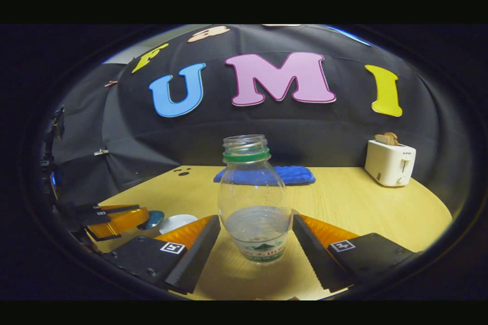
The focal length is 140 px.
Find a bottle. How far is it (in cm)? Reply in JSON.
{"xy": [252, 201], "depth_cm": 11.6}
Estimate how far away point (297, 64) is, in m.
0.361
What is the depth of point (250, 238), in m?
0.126
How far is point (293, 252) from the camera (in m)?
0.199
